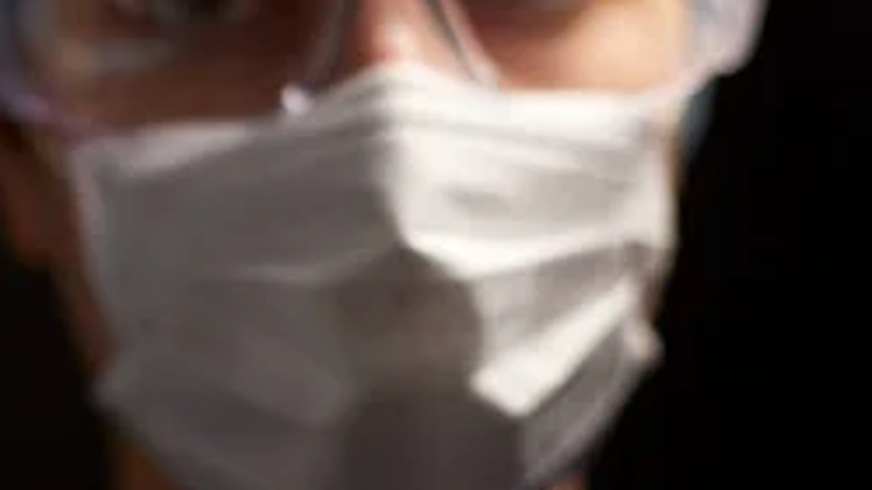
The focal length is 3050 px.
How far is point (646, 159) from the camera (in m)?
0.56
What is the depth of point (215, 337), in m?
0.55
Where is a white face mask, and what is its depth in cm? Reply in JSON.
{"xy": [379, 306], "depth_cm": 53.2}
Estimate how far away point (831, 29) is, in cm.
69.2
